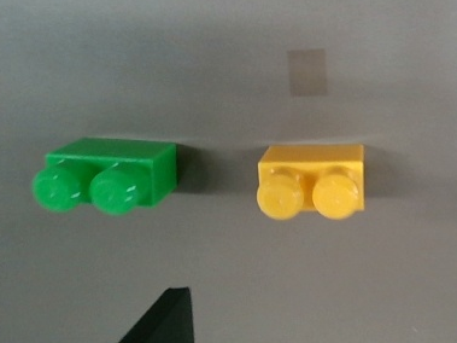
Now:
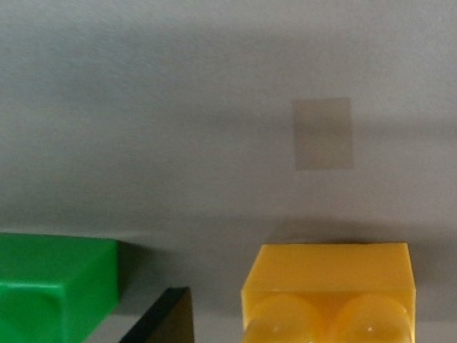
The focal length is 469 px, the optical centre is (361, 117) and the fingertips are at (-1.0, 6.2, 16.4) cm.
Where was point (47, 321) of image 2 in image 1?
[144, 180]
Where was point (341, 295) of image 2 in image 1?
[318, 168]
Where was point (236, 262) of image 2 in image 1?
[254, 156]
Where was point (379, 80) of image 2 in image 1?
[343, 39]
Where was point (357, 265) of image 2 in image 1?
[329, 154]
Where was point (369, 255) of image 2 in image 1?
[338, 149]
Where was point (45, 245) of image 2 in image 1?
[133, 145]
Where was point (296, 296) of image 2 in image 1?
[291, 168]
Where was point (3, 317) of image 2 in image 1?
[122, 171]
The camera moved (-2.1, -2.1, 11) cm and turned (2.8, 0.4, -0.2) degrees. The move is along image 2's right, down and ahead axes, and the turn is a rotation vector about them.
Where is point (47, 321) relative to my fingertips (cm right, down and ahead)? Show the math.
Same point in image 1: (144, 180)
Lens distortion: small
Without the rotation = (144, 180) rotated by (-2.8, -0.4, 0.2) degrees = (138, 203)
Parallax in y = 203 - 321 = -118 px
Pixels from centre = 203 - 117 = 86 px
Depth = (focal length · move down - pixels from centre · move ahead) / parallax = (469 · (-2.1) - 86 · 11) / (-118) = (-984.9 - 946) / (-118) = -1930.9 / (-118) = 16.4 cm
Right of the camera = (x - centre x) · depth / focal length = (47 - 361) · 16.4 / 469 = -11.0 cm
Down from the camera = (y - centre y) · depth / focal length = (321 - 117) · 16.4 / 469 = 7.1 cm
Offset = (right, down, depth) - fingertips = (-11.0, 7.1, 16.4) - (-1.0, 6.2, 16.4) = (-10.0, 0.9, 0.0) cm
Would the fingertips close on that exact spot? no
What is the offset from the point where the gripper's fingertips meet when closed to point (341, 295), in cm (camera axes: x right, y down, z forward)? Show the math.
Same point in image 1: (318, 168)
Lens distortion: small
Without the rotation = (318, 168) rotated by (-2.8, -0.4, 0.2) degrees = (314, 191)
Parallax in y = 191 - 295 = -104 px
Pixels from centre = 191 - 117 = 74 px
Depth = (focal length · move down - pixels from centre · move ahead) / parallax = (469 · (-2.1) - 74 · 11) / (-104) = (-984.9 - 814) / (-104) = -1798.9 / (-104) = 17.3 cm
Right of the camera = (x - centre x) · depth / focal length = (341 - 361) · 17.3 / 469 = -0.7 cm
Down from the camera = (y - centre y) · depth / focal length = (295 - 117) · 17.3 / 469 = 6.6 cm
Offset = (right, down, depth) - fingertips = (-0.7, 6.6, 17.3) - (-1.0, 6.2, 16.4) = (0.3, 0.4, 0.9) cm
Would the fingertips close on that exact spot? maybe
